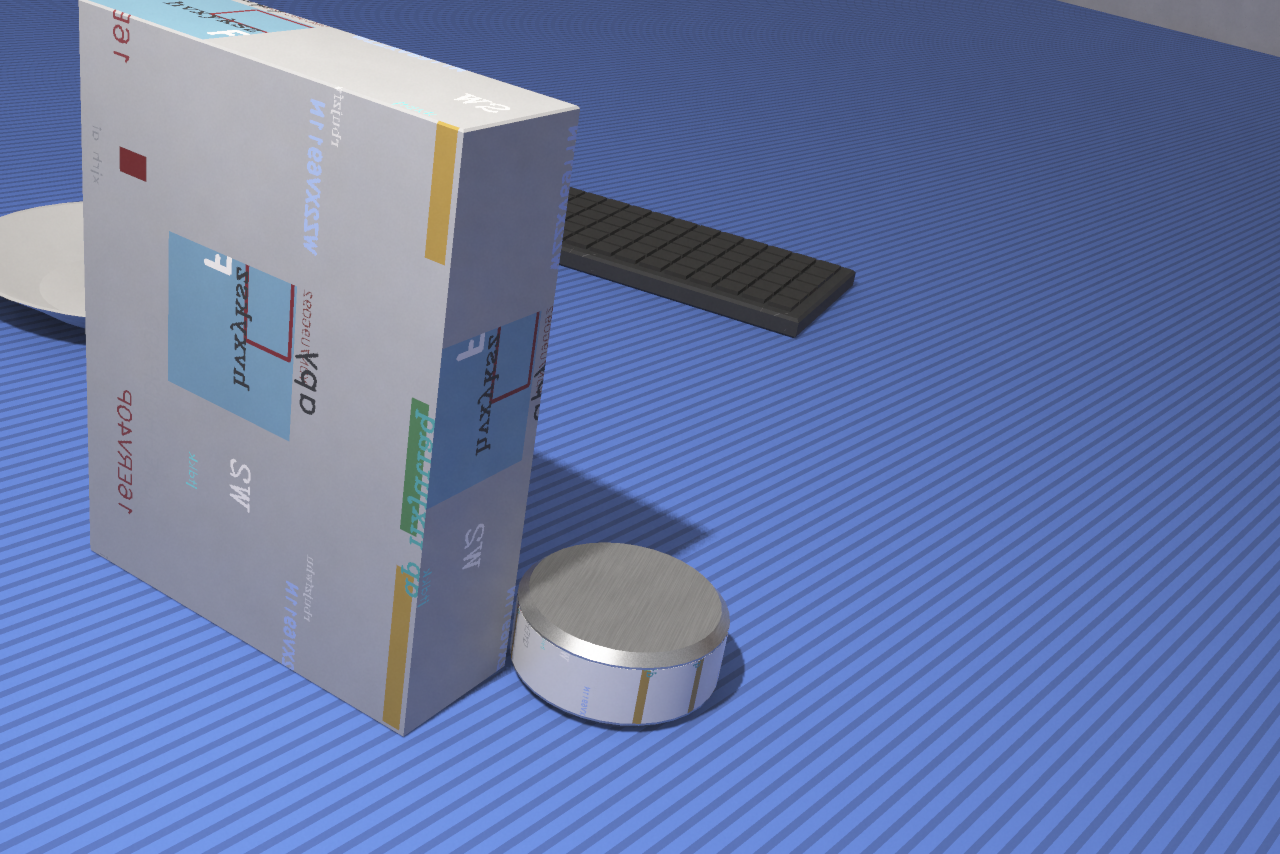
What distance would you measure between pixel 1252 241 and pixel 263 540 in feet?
3.59

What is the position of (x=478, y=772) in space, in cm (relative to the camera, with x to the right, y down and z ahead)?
(-5.8, 12.3, 50.5)

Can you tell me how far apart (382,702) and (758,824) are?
0.14 m

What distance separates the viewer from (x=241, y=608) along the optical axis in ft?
1.79

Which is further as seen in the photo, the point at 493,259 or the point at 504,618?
the point at 504,618

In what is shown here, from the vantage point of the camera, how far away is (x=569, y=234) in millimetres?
991

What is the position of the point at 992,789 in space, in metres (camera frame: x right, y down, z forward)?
(0.135, 0.139, 0.541)

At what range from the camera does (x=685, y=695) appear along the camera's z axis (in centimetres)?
54.0

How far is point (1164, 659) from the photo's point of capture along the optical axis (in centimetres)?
64.4

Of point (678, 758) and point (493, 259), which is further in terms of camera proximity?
point (678, 758)

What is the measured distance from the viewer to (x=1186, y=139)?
5.584 ft

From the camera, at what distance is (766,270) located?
3.243ft

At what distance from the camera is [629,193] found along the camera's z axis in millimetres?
1158

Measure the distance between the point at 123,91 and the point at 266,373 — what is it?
110mm

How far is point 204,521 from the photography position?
541 millimetres

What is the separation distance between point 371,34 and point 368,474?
1.16 m

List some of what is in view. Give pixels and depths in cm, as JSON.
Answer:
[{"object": "can", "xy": [618, 634], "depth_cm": 53.4}]
